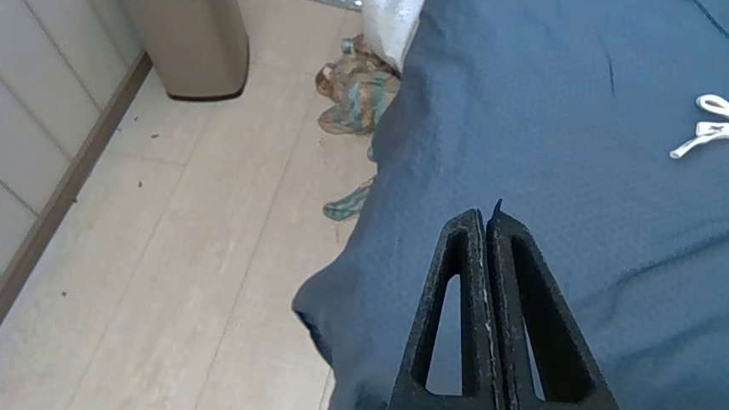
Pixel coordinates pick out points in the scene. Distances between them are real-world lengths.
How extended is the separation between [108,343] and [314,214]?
0.429 metres

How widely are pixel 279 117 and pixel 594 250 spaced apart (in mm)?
914

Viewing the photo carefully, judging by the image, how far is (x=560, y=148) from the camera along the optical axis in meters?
0.453

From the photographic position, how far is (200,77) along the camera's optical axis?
1147 mm

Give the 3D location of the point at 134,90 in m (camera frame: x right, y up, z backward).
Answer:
(-0.416, 0.205, -1.087)

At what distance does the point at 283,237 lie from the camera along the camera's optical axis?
1081 millimetres

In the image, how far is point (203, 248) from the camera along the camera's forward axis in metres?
1.090

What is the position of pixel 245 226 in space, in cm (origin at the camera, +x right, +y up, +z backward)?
(-22.3, -4.3, -109.0)

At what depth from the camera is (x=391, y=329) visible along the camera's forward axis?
43.7cm

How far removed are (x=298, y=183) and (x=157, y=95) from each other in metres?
0.356

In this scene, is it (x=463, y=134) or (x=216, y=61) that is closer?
(x=463, y=134)

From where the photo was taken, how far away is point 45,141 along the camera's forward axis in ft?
2.834

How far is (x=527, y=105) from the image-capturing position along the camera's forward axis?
1.562 ft

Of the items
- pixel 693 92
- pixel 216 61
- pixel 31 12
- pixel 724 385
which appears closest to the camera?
pixel 724 385

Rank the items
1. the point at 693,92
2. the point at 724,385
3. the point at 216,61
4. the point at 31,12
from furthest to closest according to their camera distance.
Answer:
the point at 216,61, the point at 31,12, the point at 693,92, the point at 724,385

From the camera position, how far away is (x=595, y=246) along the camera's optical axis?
40.9cm

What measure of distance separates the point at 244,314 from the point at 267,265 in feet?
0.320

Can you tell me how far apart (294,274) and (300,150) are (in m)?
0.281

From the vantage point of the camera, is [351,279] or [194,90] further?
[194,90]

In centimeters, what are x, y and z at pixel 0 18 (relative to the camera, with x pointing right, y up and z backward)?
(-43.3, 22.2, -74.1)

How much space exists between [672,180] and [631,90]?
0.097m

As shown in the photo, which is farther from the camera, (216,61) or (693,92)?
(216,61)

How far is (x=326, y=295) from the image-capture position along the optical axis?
517 millimetres
